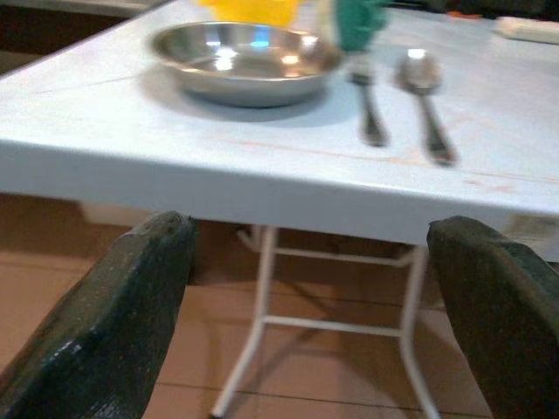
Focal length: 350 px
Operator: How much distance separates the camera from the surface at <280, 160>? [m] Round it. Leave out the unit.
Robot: 0.19
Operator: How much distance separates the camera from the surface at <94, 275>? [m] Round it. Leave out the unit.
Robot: 0.06
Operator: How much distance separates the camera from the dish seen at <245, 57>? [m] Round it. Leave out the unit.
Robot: 0.32
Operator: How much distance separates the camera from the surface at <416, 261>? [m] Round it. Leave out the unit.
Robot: 0.81
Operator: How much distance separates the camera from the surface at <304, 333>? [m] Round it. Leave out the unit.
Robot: 0.96
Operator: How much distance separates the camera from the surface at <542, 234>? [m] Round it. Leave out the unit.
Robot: 0.19
